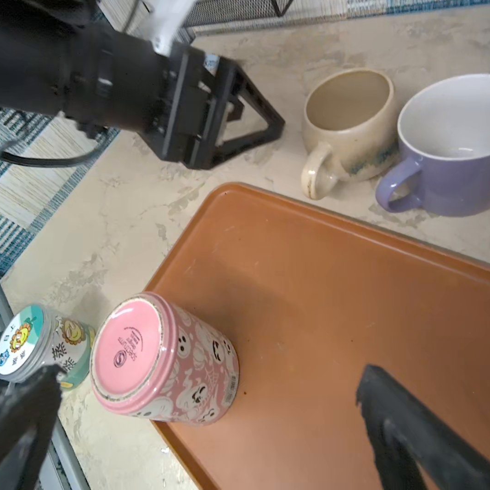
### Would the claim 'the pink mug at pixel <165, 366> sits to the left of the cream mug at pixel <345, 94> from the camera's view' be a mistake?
No

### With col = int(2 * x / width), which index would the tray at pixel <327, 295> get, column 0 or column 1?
Column 1

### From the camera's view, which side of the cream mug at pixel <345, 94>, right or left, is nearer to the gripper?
Left

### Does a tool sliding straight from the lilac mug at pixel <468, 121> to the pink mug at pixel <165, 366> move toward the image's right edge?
No

